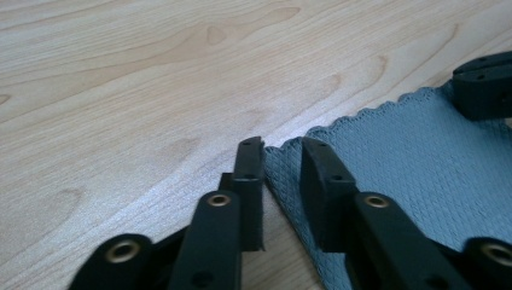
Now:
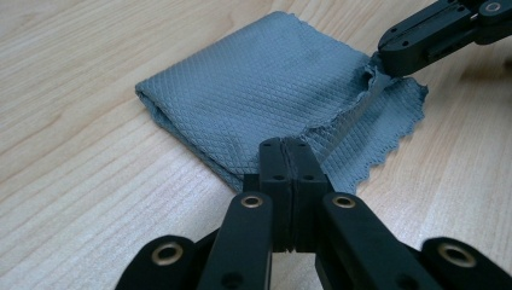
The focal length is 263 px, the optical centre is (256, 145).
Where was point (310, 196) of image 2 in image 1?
on the gripper
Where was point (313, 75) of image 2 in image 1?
out of view
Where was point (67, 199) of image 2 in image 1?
out of view
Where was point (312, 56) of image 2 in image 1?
out of view
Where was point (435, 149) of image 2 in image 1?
out of view
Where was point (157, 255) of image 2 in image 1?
on the gripper
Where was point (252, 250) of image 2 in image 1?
on the gripper
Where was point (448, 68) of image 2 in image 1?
out of view
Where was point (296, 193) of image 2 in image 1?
on the gripper
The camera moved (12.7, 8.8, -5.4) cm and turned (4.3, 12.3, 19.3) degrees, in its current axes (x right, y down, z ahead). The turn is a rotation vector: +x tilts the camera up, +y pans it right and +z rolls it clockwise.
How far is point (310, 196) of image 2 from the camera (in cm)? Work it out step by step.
In image 1: it moves with the camera, so can't triangulate
Depth by eye ≈ 7.7 cm
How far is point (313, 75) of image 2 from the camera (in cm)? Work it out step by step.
In image 1: out of view, so can't triangulate
Depth by eye ≈ 13.3 cm
